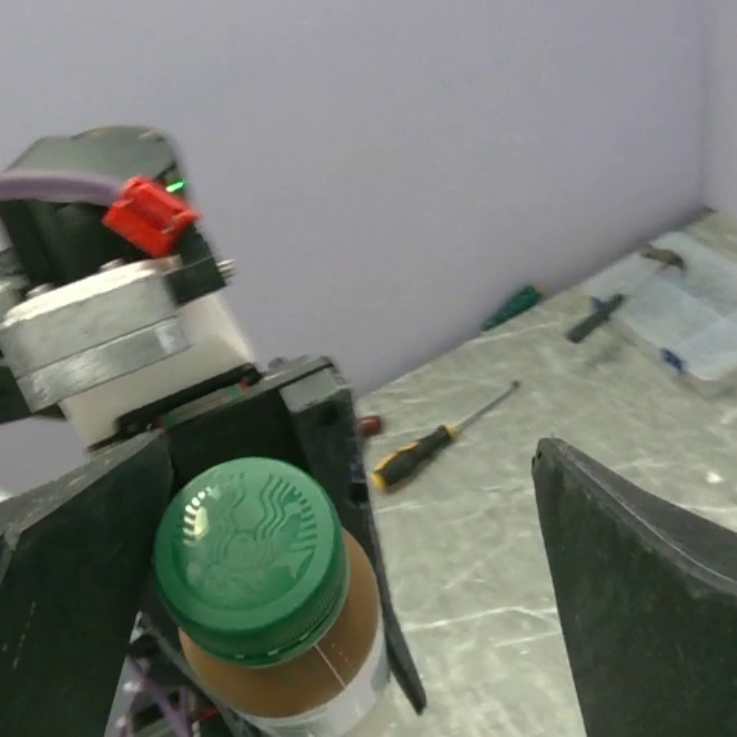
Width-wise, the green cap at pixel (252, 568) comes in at 38 mm.
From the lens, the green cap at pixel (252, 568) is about 135 mm away.
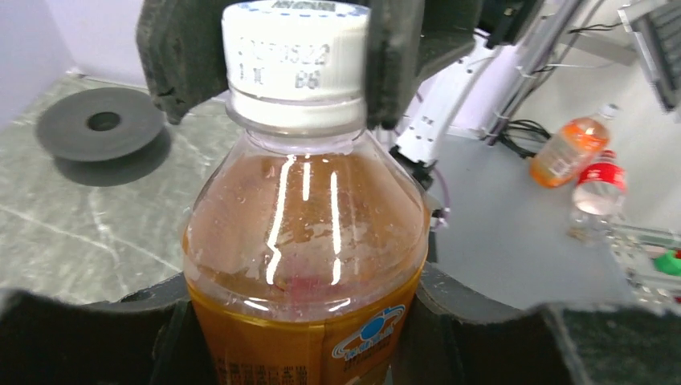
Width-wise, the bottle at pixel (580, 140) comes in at 87 mm.
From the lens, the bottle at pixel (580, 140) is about 694 mm away.
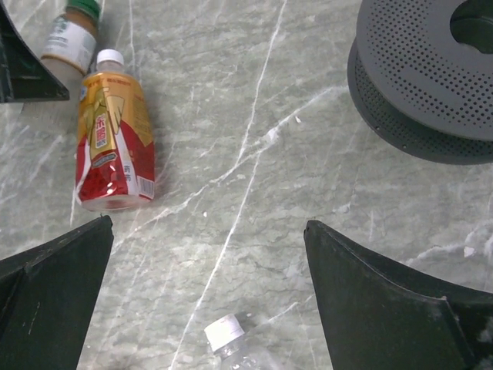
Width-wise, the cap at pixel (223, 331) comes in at 20 mm.
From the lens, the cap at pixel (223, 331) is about 282 mm away.
